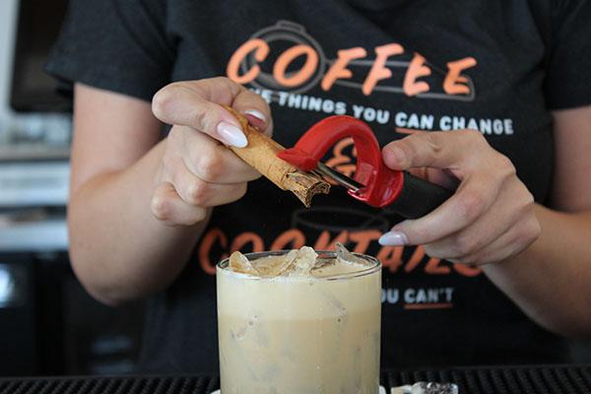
Set the gripper width for the cinnamon stick: how wide is it?

1.7cm.

What's the biggest dimension of the glass rim?

8.7cm.

